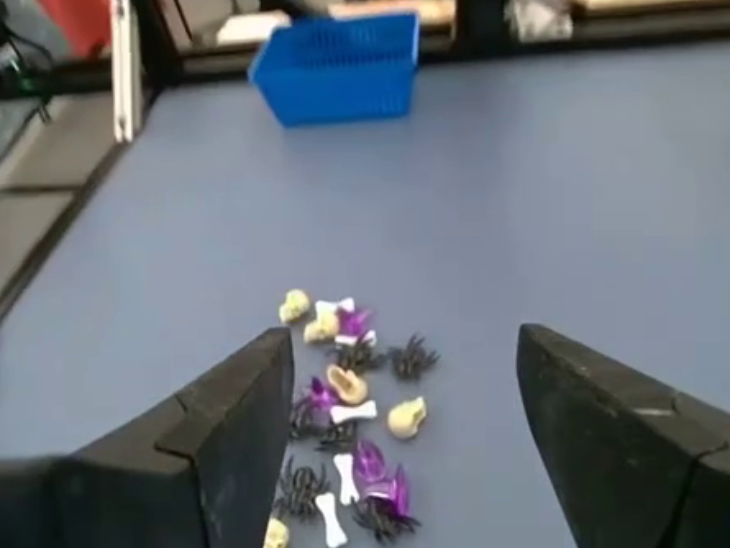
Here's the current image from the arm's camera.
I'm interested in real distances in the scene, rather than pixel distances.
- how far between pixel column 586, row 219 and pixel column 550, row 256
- ~4.6 cm
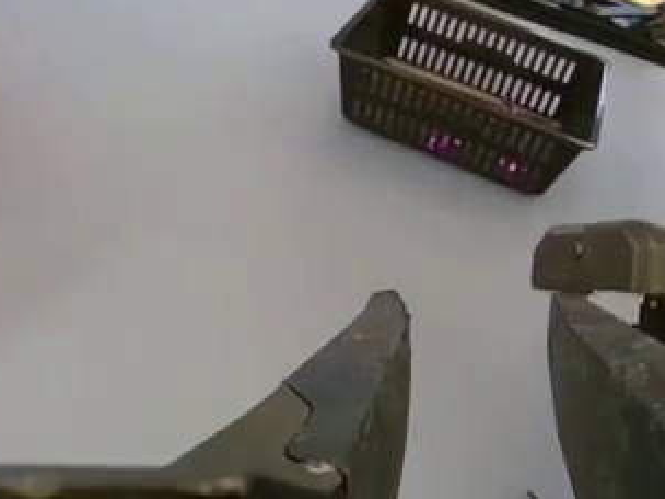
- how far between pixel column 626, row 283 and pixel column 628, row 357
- ~12.1 cm
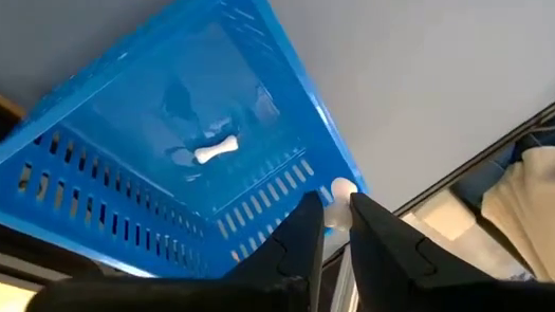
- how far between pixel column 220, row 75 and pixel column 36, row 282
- ~19.5 cm
